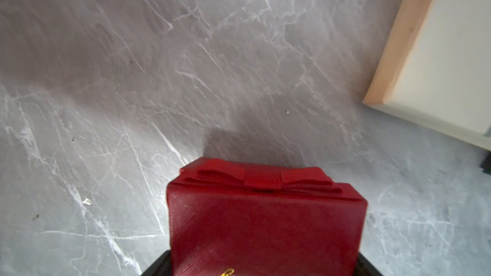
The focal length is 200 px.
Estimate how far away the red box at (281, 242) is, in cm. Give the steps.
Real size ≈ 8.0 cm
Edges: (171, 242), (359, 242)
Size in the image = 359 − 171 = 188 px
Distance from the camera = focal length × real size ÷ size in the image = 200 × 8.0 ÷ 188 = 8.5 cm
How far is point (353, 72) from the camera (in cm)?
13.3
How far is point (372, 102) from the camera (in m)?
0.115
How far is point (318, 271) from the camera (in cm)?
8.6
